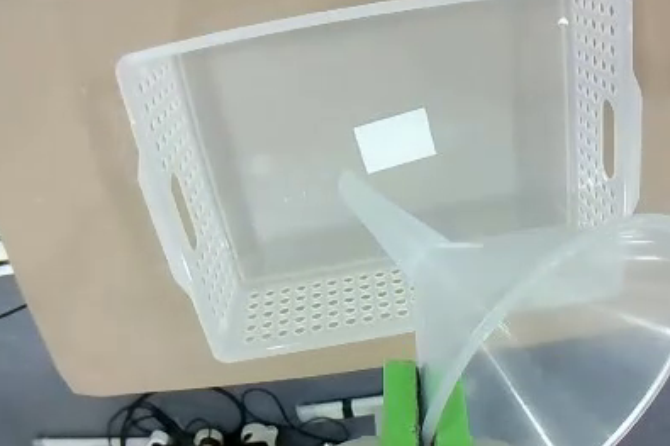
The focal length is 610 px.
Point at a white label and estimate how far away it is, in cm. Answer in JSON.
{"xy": [394, 141], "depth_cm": 41.7}
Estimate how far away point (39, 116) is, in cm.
37.5
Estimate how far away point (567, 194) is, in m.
0.452
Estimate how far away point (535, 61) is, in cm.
39.9
